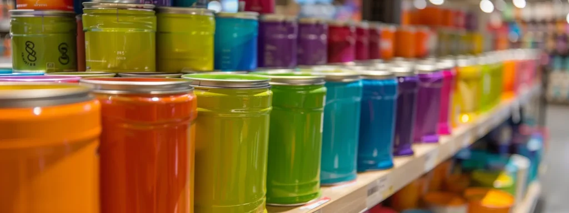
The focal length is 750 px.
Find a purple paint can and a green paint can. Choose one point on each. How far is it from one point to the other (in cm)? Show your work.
Purple paint can: at (404, 110), depth ≈ 142.9 cm
Green paint can: at (294, 137), depth ≈ 113.2 cm
Difference in the image plane ≈ 21.5 cm
Depth difference = 142.9 - 113.2 = 29.7 cm
Total distance = sqrt(difference in the image plane^2 + depth difference^2) = sqrt(21.5^2 + 29.7^2) = 36.7 cm
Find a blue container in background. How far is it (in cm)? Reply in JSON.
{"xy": [340, 127], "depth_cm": 122.8}
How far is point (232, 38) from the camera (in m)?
1.26
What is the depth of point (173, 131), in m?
0.93
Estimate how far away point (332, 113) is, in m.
1.21
